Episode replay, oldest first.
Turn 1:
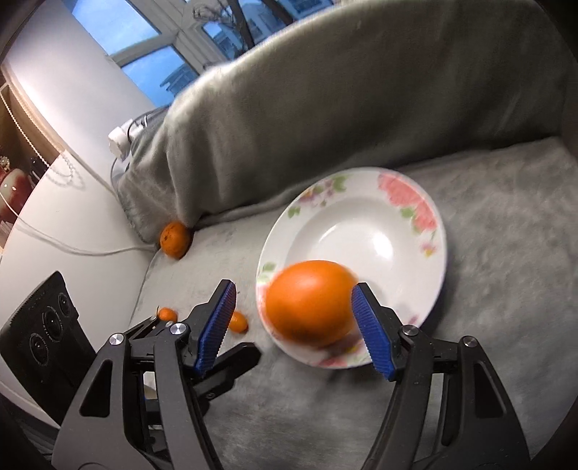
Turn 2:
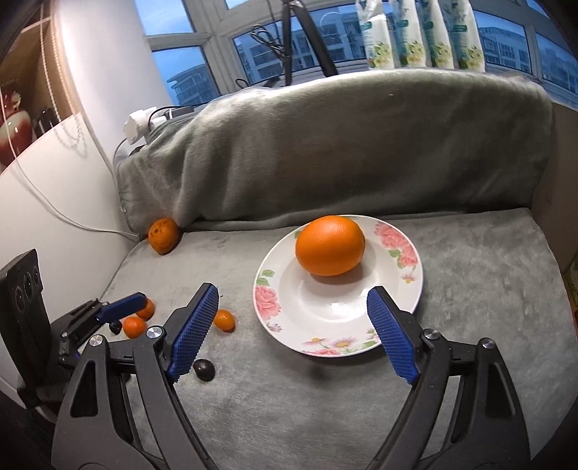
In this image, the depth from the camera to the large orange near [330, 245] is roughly 22.0 cm.
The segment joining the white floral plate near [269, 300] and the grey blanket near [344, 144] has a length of 20.0 cm.
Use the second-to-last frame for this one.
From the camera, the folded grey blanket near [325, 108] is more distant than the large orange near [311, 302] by 6.1 cm.
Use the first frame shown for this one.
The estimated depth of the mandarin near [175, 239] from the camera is 39.7 cm.
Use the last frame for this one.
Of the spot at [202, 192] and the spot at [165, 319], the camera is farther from the spot at [202, 192].
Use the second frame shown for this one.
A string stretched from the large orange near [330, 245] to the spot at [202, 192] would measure 23.8 cm.
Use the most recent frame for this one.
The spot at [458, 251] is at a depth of 21.3 cm.
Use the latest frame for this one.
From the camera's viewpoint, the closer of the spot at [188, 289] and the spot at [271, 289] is the spot at [271, 289].
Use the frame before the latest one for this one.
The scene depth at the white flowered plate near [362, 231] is 21.2 cm.
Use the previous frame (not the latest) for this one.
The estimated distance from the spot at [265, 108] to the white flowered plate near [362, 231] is 16.0 cm.
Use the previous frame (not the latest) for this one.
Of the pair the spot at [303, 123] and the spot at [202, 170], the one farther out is the spot at [202, 170].
